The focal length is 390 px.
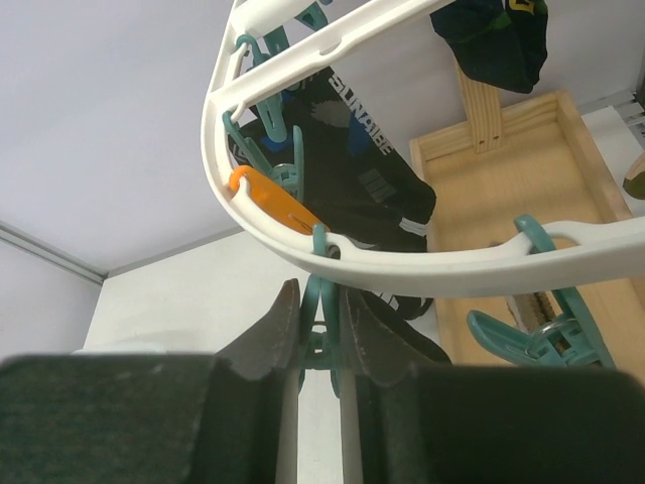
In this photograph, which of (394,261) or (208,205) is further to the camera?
(208,205)

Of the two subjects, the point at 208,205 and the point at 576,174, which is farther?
the point at 208,205

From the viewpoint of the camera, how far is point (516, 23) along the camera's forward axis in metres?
0.41

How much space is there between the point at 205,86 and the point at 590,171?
0.56 metres

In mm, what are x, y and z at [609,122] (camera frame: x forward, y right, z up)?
(578, 425, 185)

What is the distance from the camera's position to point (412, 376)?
36mm

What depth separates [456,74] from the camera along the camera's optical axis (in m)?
0.59

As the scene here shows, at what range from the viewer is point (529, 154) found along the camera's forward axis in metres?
0.60

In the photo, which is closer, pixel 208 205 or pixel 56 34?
pixel 56 34

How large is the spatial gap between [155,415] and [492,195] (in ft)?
2.09

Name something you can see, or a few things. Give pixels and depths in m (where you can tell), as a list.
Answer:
- hanger (403,257)
- teal peg (320,343): 0.129 m
- orange peg (272,202): 0.180 m

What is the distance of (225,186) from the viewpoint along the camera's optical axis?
17.5 cm

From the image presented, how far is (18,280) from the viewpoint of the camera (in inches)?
34.22

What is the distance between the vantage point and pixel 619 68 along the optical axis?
22.79 inches

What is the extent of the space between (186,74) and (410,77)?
0.33m

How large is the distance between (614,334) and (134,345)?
80.5cm

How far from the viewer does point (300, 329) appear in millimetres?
119

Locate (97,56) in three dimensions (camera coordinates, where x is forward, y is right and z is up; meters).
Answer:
(0.540, -0.314, 0.264)
